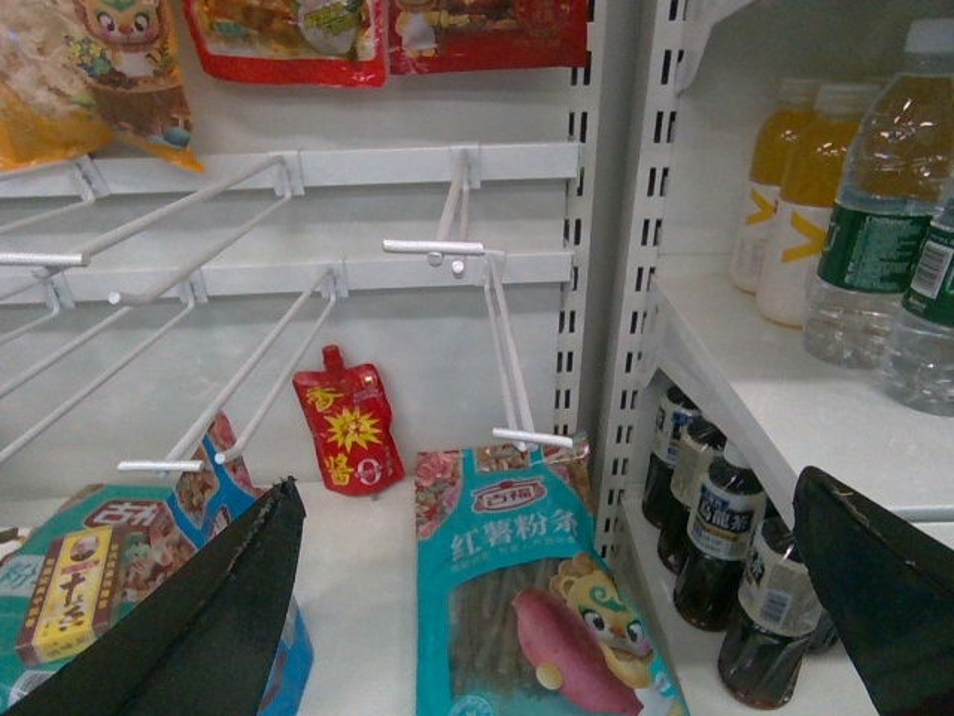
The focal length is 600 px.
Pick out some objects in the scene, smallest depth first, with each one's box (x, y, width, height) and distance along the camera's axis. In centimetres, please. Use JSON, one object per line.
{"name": "teal snack bag", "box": [0, 413, 313, 303], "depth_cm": 34.5}
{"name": "clear plastic water bottle", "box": [802, 18, 152, 350], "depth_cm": 37.0}
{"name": "orange snack bag", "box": [0, 0, 201, 170], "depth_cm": 42.7}
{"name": "red snack pouch", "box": [185, 0, 201, 87], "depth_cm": 44.4}
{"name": "orange juice bottle", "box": [756, 84, 123, 243], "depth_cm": 44.5}
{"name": "red snack pouch", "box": [389, 0, 200, 75], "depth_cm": 44.8}
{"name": "dark beverage bottle", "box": [718, 518, 105, 191], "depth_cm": 45.5}
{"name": "orange juice bottle", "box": [730, 78, 90, 216], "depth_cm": 47.7}
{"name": "teal snack bag", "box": [416, 440, 271, 276], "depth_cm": 48.2}
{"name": "white metal display hook", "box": [0, 157, 109, 79], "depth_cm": 49.3}
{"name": "dark beverage bottle", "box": [674, 442, 92, 189], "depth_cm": 51.0}
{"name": "white metal display hook", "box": [0, 273, 75, 72], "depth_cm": 54.4}
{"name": "dark beverage bottle", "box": [657, 418, 69, 156], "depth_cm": 56.6}
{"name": "dark beverage bottle", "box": [641, 386, 60, 142], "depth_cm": 63.1}
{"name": "red snack bag", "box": [292, 345, 112, 152], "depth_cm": 64.8}

